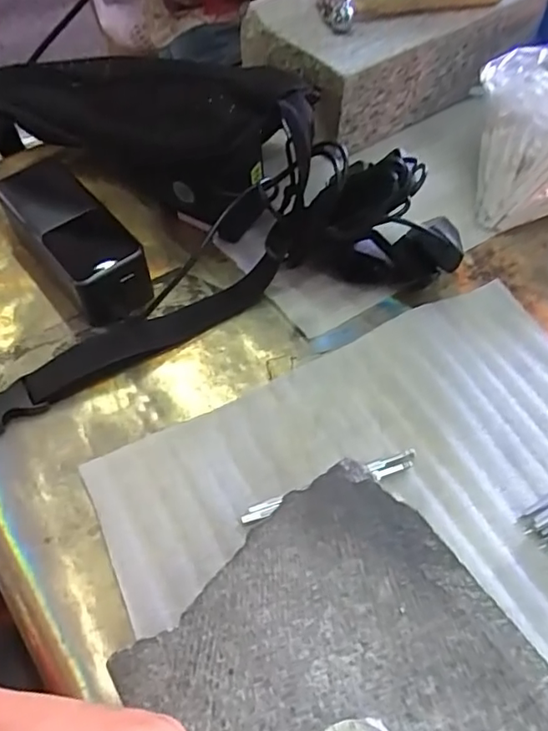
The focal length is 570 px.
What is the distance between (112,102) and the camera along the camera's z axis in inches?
17.56

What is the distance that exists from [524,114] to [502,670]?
373 mm

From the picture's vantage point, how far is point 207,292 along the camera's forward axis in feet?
1.36

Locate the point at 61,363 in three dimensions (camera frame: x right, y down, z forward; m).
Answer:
(-0.138, -0.001, 0.364)

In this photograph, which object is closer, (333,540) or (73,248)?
(333,540)

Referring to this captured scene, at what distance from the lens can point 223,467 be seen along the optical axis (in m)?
0.34

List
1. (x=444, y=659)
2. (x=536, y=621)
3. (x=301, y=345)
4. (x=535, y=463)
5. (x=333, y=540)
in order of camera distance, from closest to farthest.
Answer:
(x=444, y=659) < (x=333, y=540) < (x=536, y=621) < (x=535, y=463) < (x=301, y=345)

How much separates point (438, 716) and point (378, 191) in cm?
28.3

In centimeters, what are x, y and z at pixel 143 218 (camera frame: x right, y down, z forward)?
(-11.2, -12.5, 48.0)

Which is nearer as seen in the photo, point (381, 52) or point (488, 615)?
point (488, 615)

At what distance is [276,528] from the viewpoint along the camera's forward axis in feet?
0.87

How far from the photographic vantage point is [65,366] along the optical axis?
0.36 metres

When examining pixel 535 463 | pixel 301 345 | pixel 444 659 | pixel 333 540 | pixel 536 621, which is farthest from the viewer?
pixel 301 345

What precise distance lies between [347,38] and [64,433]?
1.245 feet

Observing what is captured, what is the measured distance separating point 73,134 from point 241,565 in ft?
1.31

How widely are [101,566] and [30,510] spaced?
0.06 meters

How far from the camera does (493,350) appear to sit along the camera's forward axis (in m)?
0.38

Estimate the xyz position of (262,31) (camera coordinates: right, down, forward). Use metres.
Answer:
(-0.010, -0.276, 0.469)

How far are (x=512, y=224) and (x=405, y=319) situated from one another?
0.455ft

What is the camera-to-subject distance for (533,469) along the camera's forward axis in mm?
342

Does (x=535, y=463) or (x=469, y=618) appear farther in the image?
(x=535, y=463)

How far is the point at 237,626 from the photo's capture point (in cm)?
24.2

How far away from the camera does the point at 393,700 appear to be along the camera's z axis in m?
0.23
